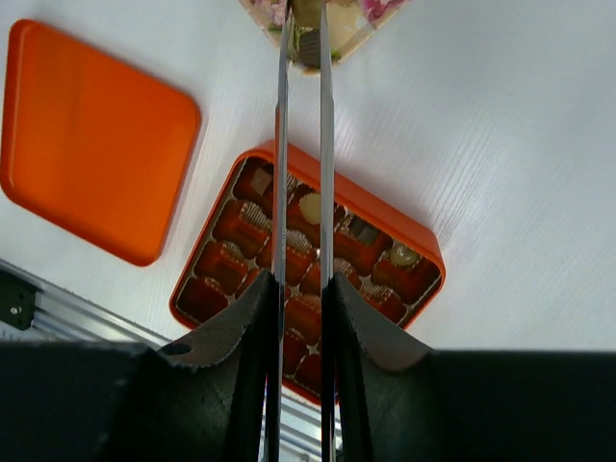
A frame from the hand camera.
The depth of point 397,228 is 279 mm.
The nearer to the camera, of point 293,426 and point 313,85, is point 313,85.
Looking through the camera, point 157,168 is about 355 mm away.
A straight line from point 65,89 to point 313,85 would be 232 mm long.
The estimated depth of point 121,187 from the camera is 371 mm.
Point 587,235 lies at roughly 301 mm from the camera.
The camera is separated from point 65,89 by 344 mm.
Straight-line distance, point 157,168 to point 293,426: 330 mm.
